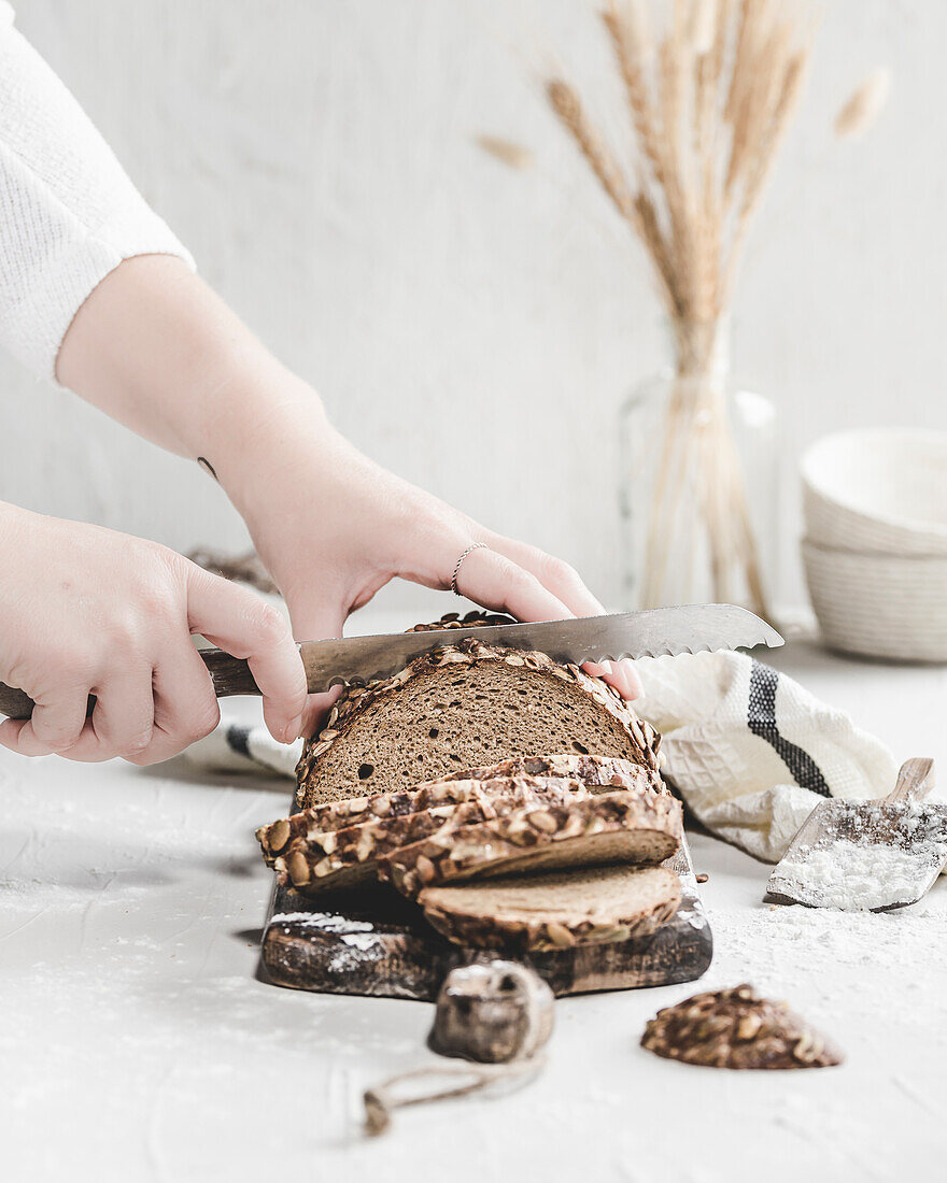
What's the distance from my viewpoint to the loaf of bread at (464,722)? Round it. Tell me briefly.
Roughly 63cm.
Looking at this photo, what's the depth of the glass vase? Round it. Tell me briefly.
Roughly 101cm.
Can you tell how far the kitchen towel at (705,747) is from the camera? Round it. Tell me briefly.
I'd say 69cm.
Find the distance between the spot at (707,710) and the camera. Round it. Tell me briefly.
It's roughly 70cm from the lens.
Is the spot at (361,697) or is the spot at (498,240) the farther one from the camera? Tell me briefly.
The spot at (498,240) is farther.
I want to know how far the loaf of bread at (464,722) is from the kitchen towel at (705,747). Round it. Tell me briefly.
They're about 12cm apart.
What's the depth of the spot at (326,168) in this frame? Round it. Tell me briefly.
114cm, roughly.
